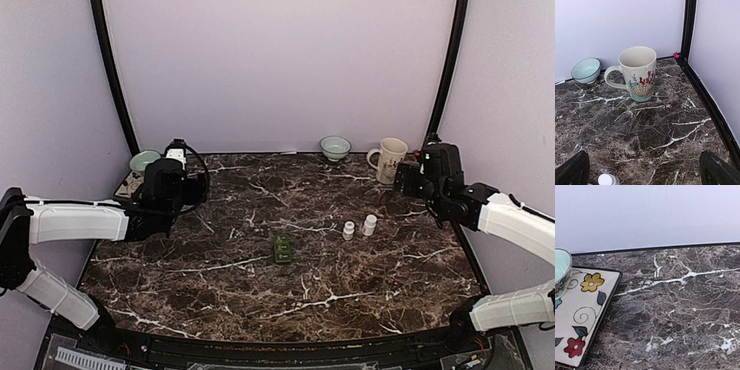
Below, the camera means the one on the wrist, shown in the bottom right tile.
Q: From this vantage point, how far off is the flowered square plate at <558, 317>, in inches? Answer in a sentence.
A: The flowered square plate at <558, 317> is at a depth of 15 inches.
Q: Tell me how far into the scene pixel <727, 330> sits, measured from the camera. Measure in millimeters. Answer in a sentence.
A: From where the picture was taken, pixel <727, 330> is about 311 millimeters away.
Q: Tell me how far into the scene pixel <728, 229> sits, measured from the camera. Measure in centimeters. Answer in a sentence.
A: From where the picture was taken, pixel <728, 229> is about 46 centimeters away.
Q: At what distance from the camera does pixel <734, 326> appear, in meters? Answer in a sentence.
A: The estimated depth of pixel <734, 326> from the camera is 0.31 meters.
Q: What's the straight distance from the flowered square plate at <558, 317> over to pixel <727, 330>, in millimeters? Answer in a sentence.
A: The direct distance between the flowered square plate at <558, 317> and pixel <727, 330> works out to 291 millimeters.
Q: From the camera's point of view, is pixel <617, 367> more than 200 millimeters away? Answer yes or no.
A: Yes
